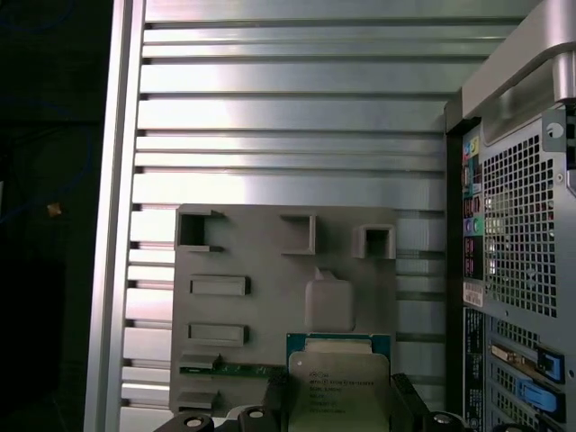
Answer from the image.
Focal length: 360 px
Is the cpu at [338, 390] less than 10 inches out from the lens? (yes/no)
Yes.
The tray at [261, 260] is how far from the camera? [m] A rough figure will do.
~0.35 metres.
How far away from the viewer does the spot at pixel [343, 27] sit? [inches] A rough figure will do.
~14 inches.
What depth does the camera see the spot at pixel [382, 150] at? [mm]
~354 millimetres.
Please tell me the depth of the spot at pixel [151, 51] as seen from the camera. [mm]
~381 millimetres.
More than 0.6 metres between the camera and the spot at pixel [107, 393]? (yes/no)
No.
